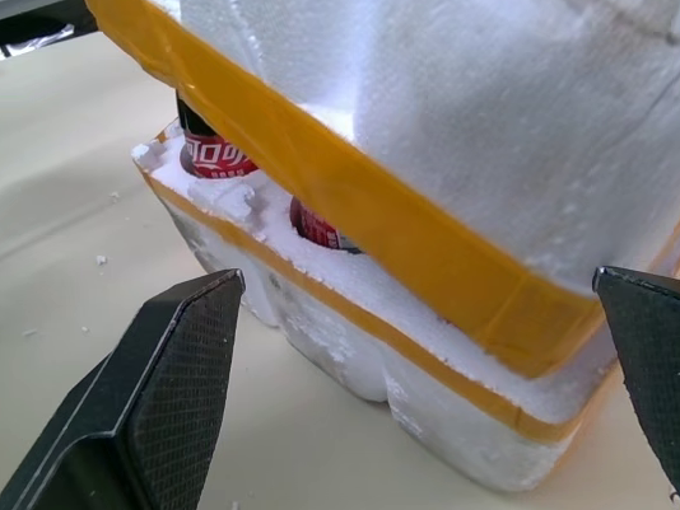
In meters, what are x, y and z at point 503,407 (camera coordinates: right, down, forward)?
(0.052, 0.049, 0.158)

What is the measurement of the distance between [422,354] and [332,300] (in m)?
0.044

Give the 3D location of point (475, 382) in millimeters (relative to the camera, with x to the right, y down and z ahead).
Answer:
(44, 41, 162)

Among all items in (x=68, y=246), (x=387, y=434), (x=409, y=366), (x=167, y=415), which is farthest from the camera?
(x=68, y=246)

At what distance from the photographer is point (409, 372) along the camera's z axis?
0.654 ft

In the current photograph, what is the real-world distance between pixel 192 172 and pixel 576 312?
8.57 inches

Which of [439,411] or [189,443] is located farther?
[439,411]

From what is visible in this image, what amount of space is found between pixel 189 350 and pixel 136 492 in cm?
2.0

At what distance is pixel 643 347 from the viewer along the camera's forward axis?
8.5cm

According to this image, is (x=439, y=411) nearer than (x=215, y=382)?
No

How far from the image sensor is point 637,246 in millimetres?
91

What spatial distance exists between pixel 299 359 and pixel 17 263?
24.8 cm

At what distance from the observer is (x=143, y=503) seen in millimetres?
63

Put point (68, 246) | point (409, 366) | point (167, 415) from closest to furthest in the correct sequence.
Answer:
point (167, 415)
point (409, 366)
point (68, 246)

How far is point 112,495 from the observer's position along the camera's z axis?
0.194ft

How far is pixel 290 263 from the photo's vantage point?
0.689 feet

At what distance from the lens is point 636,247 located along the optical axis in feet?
0.299

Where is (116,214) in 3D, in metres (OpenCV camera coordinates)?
(-0.184, -0.034, 0.413)

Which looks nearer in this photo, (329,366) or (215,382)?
(215,382)

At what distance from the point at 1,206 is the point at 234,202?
32.8cm

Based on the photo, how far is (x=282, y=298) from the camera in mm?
246

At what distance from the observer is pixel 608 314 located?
9.4cm
